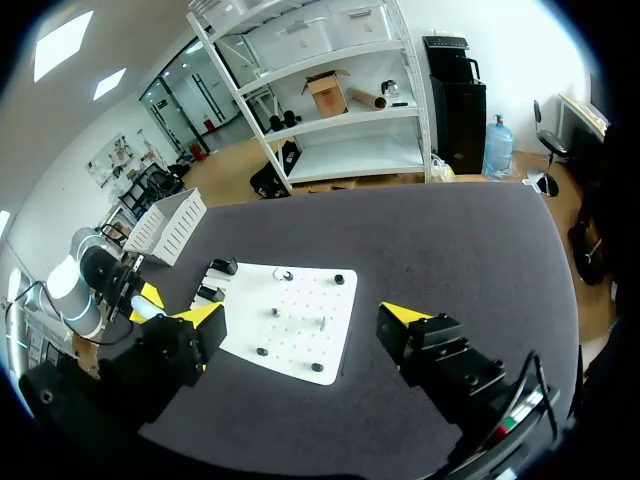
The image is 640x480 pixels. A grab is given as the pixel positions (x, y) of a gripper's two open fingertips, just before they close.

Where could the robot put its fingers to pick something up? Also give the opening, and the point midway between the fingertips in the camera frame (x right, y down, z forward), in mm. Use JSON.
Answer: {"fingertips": [[315, 379], [320, 355]], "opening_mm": 32, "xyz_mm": [12, 160, 215]}

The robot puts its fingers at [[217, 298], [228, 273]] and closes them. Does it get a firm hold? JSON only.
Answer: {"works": false, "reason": "finger_hits_object"}

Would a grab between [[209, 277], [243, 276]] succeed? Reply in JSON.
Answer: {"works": false, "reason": "slips"}

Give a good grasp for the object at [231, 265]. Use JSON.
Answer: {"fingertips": [[217, 281], [227, 256]]}

